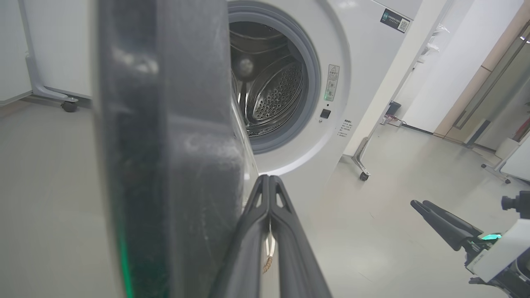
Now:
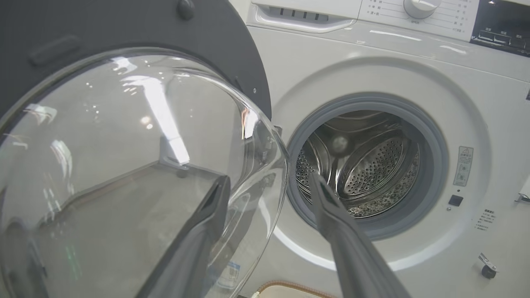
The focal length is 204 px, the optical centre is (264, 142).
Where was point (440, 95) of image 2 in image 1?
[315, 12]
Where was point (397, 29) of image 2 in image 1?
out of view
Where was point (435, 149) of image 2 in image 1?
[309, 66]
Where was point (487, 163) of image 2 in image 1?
[349, 80]
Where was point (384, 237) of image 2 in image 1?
[273, 149]
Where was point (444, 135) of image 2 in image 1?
[317, 54]
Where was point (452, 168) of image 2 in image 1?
[323, 85]
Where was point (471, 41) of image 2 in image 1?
out of view
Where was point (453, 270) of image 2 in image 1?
[322, 169]
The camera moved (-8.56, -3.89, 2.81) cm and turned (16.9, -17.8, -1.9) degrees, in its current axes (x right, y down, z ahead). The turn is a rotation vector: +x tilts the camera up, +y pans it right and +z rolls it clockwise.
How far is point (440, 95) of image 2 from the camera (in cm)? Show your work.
Same point in image 1: (315, 12)
Lens distortion: too large to triangulate
Depth ~ 32.4 cm
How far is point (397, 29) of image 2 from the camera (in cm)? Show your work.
Same point in image 1: out of view, so can't triangulate
Depth ~ 31.8 cm
